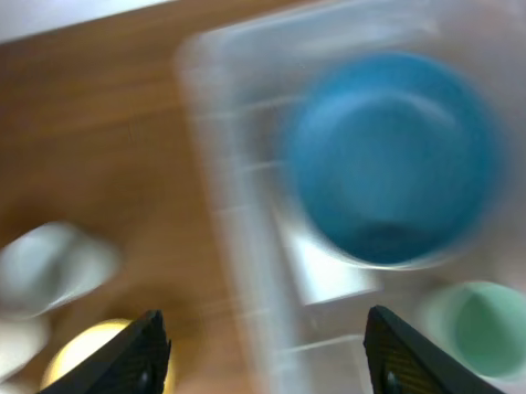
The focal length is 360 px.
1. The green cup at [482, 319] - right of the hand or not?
yes
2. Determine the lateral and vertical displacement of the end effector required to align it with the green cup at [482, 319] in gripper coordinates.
right: 7.5 in / down: 6.5 in
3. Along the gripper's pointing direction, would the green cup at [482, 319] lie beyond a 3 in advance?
yes
